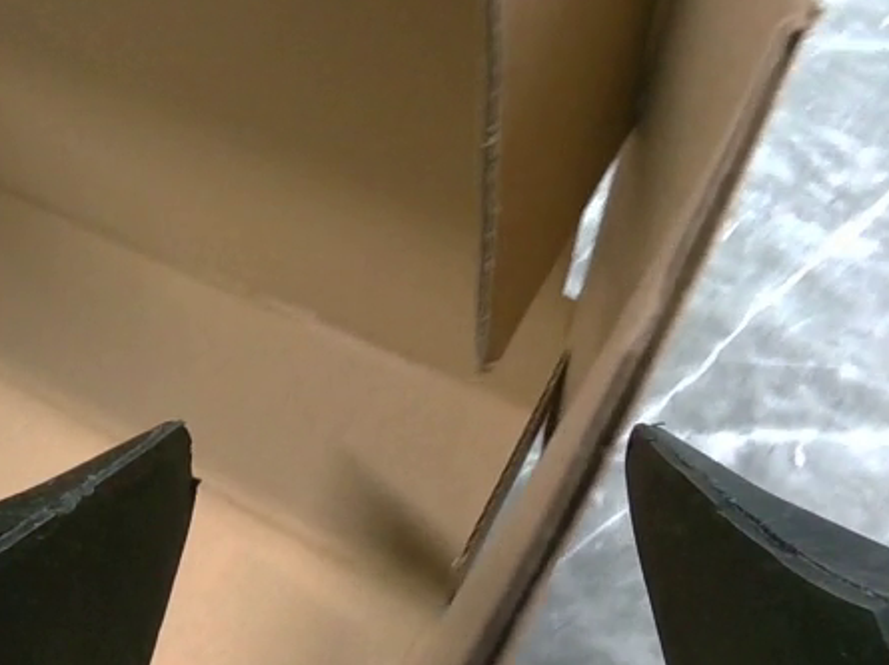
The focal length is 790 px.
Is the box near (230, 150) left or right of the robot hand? Hmm, left.
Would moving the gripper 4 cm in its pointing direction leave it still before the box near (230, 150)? yes
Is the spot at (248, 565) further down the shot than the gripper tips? Yes.
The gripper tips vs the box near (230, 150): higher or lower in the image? In the image, the gripper tips appear lower than the box near (230, 150).
